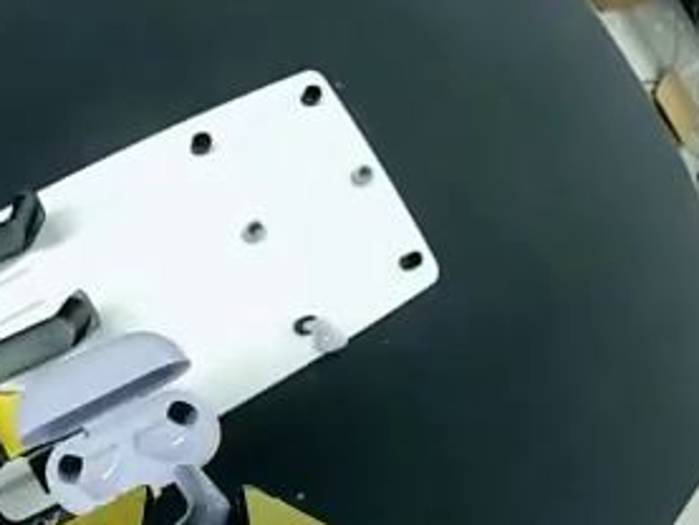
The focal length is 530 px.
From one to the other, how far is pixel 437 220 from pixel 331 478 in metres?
0.180

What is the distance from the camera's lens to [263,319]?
0.963 feet

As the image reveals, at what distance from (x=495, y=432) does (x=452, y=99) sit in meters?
0.241

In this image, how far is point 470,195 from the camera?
0.376 meters

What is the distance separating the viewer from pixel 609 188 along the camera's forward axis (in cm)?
44.5

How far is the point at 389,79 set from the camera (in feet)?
1.222

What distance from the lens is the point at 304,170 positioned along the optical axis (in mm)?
321

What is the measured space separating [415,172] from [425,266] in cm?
6.6

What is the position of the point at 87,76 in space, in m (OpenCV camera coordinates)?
(-0.158, -0.121, 0.291)

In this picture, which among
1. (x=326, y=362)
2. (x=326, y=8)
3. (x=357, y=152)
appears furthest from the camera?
(x=326, y=8)

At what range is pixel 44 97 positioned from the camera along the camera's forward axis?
27.8cm

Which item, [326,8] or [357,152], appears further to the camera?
[326,8]

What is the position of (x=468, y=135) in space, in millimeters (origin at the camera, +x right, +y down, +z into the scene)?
(92, -94, 388)

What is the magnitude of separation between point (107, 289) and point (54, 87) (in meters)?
0.138

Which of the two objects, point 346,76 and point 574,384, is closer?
point 346,76

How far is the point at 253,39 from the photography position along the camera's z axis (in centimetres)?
33.9

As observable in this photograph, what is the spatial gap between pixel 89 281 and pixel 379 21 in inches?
11.24

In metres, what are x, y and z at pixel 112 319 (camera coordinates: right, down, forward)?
(-0.125, 0.030, 0.261)

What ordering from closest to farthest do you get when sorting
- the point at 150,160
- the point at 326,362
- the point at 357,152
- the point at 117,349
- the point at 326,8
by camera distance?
the point at 117,349 < the point at 150,160 < the point at 326,362 < the point at 357,152 < the point at 326,8

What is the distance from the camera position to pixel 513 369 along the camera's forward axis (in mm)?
364

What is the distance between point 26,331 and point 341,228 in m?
0.189

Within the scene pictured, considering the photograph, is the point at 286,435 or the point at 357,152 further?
the point at 357,152

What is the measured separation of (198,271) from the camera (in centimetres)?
28.5
